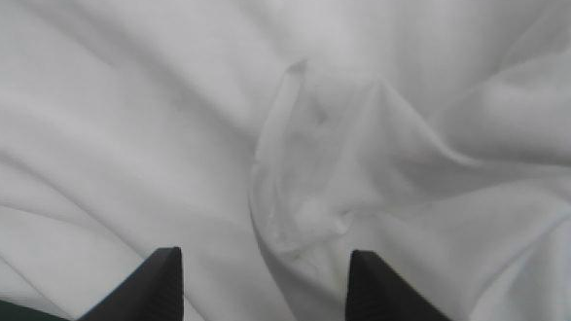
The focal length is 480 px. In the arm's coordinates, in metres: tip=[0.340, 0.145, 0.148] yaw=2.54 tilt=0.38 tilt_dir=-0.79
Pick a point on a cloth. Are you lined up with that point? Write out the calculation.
Cloth: pixel (117, 73)
Going straight down, the gripper lands at: (306, 225)
Error right in the picture ≈ -0.080 m
Error up in the picture ≈ 0.043 m
Picture right, in the arm's axes = (cos(yaw), sin(yaw)) = (cos(2.54), sin(2.54)) = (-0.824, 0.566)
Picture up, in the arm's axes = (-sin(yaw), cos(yaw)) = (-0.566, -0.824)
Move = error right × picture right + error up × picture up = -0.080 × (-0.824, 0.566) + 0.043 × (-0.566, -0.824) = (0.042, -0.081) m
Goal = tip + move = (0.340, 0.145) + (0.042, -0.081) = (0.382, 0.064) m
Length of the move = √(0.042² + (-0.081)²) = 0.091 m
Lined up (within 0.02 m)? 0.091 ≥ 0.02, so no
